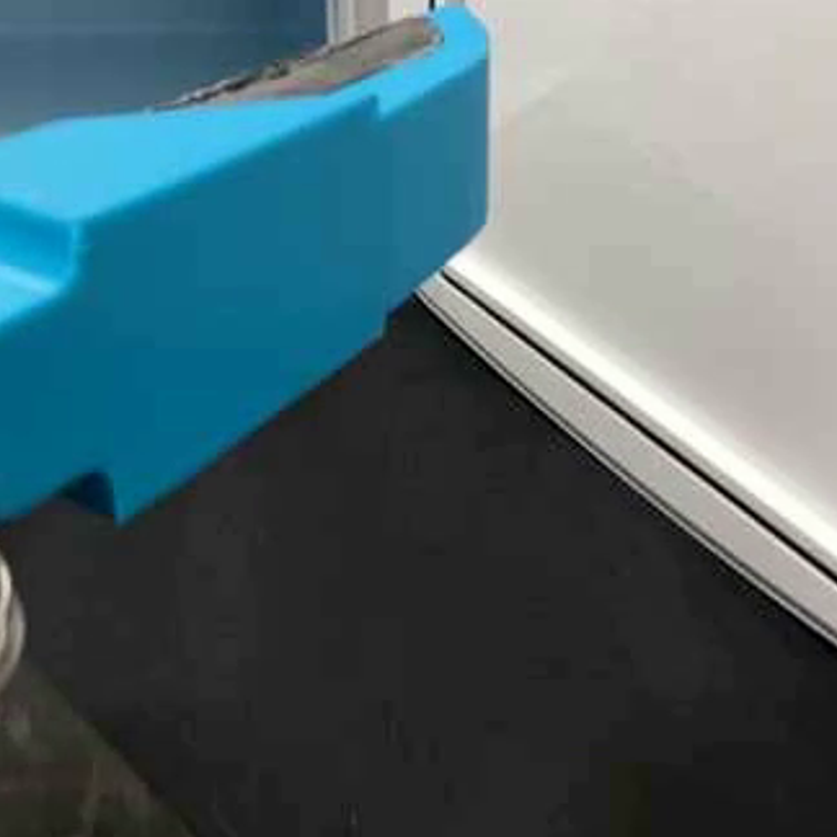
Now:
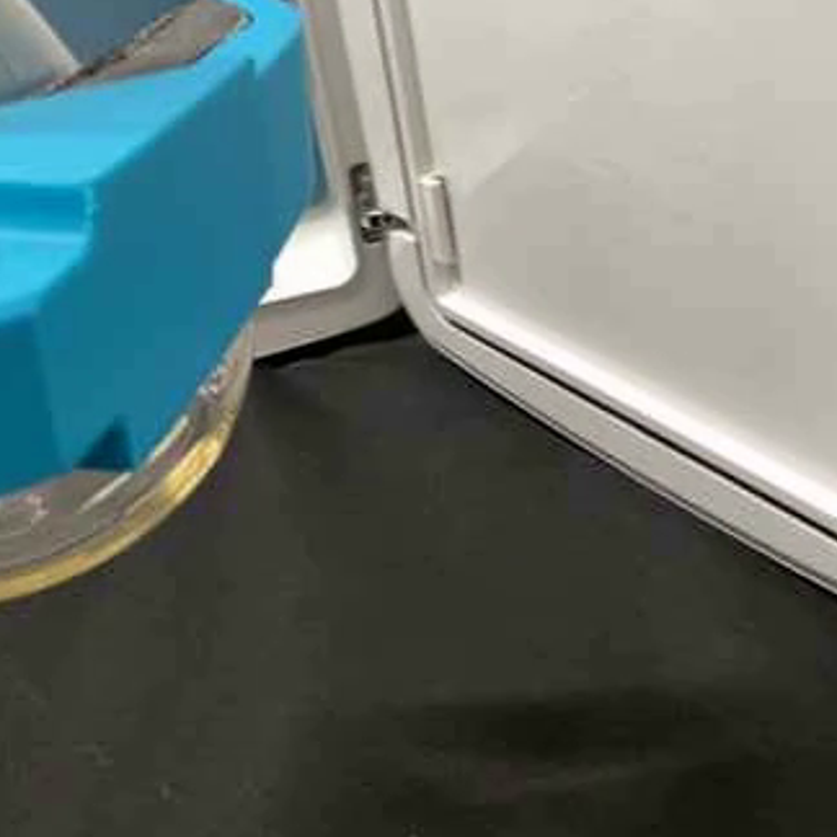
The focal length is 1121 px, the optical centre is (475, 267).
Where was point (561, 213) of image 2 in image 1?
[593, 189]
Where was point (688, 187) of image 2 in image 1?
[746, 190]
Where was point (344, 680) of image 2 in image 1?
[292, 641]
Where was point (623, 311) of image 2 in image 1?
[641, 303]
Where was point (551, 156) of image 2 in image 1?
[595, 128]
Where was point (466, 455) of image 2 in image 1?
[441, 420]
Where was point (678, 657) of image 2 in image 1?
[643, 670]
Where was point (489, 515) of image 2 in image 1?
[460, 488]
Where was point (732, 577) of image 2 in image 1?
[706, 594]
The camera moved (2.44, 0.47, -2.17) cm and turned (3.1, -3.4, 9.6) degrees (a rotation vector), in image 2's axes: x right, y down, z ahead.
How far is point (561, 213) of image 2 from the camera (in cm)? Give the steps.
Match in image 1: (593, 189)
Lens distortion: small
With the camera's turn undone = (593, 189) rotated by (-3.1, 3.4, -9.6) degrees = (650, 225)
Shift in x = 650 − 561 = 89 px
Pixels from centre = 650 − 475 = 175 px
Depth = (focal length × move right − pixels from centre × move ahead) ÷ shift = (1121 × 2.44 − 175 × (-2.17)) ÷ 89 = (2735.24 − (-379.75)) ÷ 89 = 3114.99 ÷ 89 = 35.0 cm
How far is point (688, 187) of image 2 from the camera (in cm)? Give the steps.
Match in image 1: (746, 190)
Lens distortion: small
With the camera's turn undone = (746, 190) rotated by (-3.1, 3.4, -9.6) degrees = (804, 200)
Shift in x = 804 − 688 = 116 px
Pixels from centre = 804 − 475 = 329 px
Depth = (focal length × move right − pixels from centre × move ahead) ÷ shift = (1121 × 2.44 − 329 × (-2.17)) ÷ 116 = (2735.24 − (-713.93)) ÷ 116 = 3449.17 ÷ 116 = 29.7 cm
